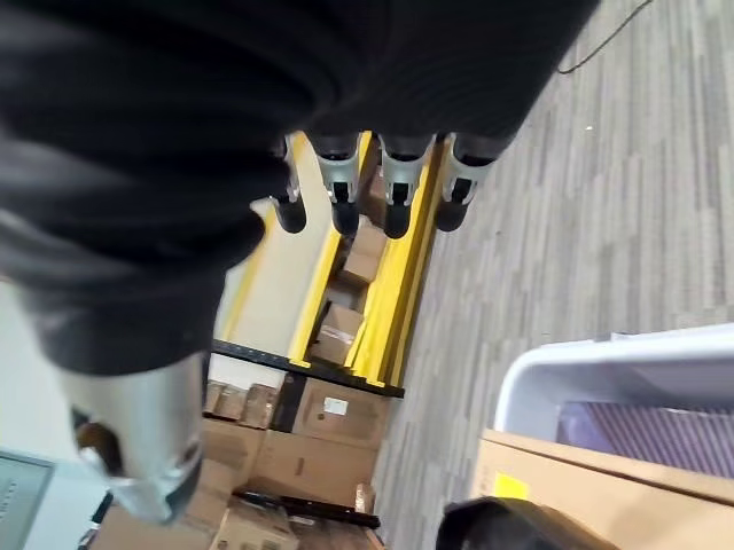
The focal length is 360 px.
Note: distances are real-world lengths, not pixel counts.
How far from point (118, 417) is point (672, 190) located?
1237mm

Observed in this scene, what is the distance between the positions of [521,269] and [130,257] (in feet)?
4.883

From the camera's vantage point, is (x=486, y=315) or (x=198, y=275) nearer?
(x=198, y=275)

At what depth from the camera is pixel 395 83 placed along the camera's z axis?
0.205 ft

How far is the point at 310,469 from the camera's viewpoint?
171.5cm

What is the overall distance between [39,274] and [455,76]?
0.263 feet

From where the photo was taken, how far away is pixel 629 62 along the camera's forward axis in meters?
1.209

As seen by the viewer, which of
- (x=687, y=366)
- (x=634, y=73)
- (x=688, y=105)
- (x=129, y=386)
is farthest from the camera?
(x=634, y=73)

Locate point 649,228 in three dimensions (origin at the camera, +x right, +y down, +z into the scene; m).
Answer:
(0.780, -0.167, 0.942)

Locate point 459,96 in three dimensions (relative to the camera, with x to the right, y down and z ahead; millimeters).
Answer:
(20, -36, 66)

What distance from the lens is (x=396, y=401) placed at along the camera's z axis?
6.267ft

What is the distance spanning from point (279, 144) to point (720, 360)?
0.315 metres

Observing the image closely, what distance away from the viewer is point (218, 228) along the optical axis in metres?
0.068

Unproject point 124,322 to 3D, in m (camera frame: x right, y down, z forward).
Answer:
(-0.049, 0.007, 0.080)

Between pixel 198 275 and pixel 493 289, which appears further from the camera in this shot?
pixel 493 289

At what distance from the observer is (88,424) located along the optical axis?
0.099 metres

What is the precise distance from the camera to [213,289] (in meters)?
0.079

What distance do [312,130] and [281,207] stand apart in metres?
0.081

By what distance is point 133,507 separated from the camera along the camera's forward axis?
0.417 feet

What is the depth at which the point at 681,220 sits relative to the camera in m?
0.870

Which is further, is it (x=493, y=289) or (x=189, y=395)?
(x=493, y=289)

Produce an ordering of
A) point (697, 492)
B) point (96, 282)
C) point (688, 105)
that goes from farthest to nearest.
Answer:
1. point (688, 105)
2. point (697, 492)
3. point (96, 282)

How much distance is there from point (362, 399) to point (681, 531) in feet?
5.577
